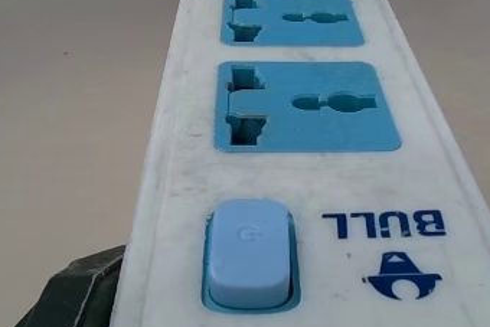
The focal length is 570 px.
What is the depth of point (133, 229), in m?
0.079
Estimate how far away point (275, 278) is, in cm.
6.8
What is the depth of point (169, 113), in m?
0.103
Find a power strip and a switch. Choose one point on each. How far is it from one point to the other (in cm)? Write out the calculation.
Power strip: at (326, 316), depth ≈ 6.7 cm
Switch: at (247, 267), depth ≈ 6.9 cm
Difference in the image plane ≈ 1.1 cm
Depth difference = 6.9 - 6.7 = 0.2 cm
Distance = sqrt(difference in the image plane^2 + depth difference^2) = sqrt(1.1^2 + 0.2^2) = 1.1 cm
